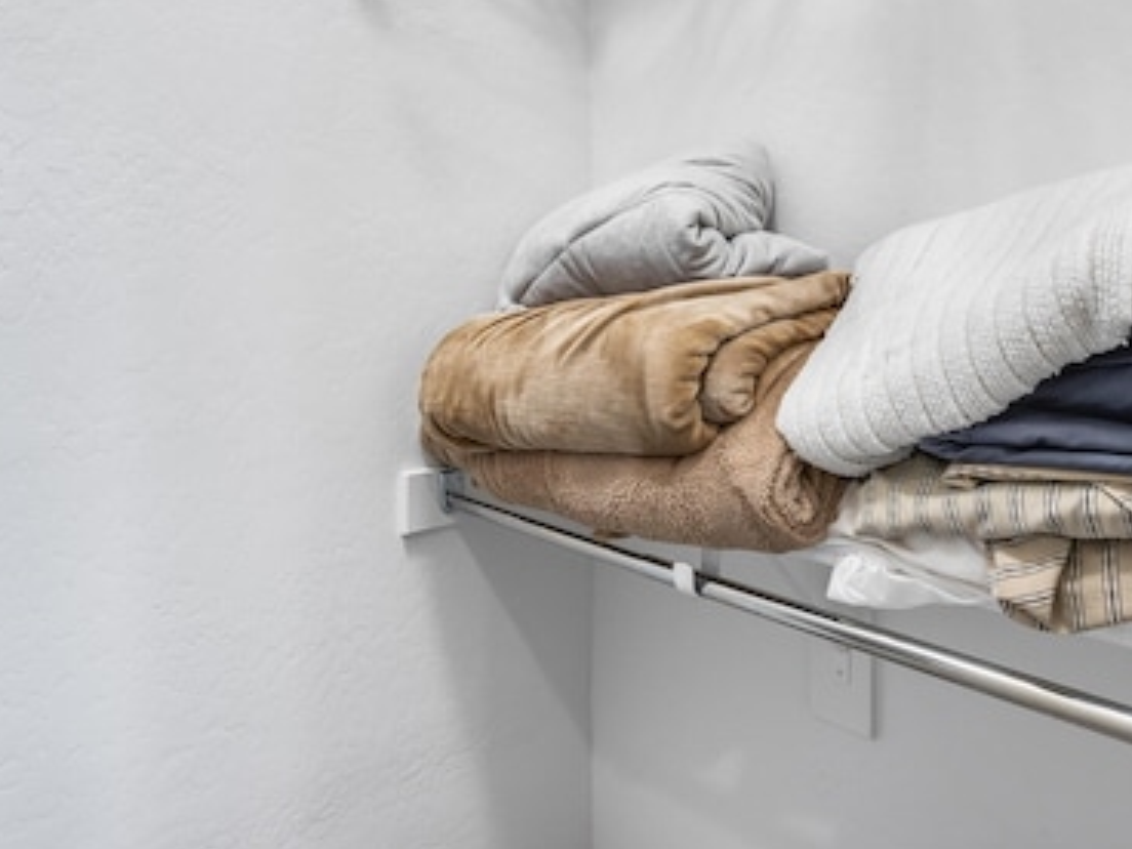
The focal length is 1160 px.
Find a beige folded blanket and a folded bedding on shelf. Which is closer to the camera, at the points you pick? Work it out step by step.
Beige folded blanket: pixel (616, 367), depth ≈ 100.5 cm
Folded bedding on shelf: pixel (1050, 546), depth ≈ 81.0 cm
Depths: 81.0 < 100.5
Closer: folded bedding on shelf
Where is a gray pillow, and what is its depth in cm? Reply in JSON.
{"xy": [659, 232], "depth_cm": 114.2}
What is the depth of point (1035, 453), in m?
0.81
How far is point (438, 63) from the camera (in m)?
1.39
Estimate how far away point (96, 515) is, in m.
1.13
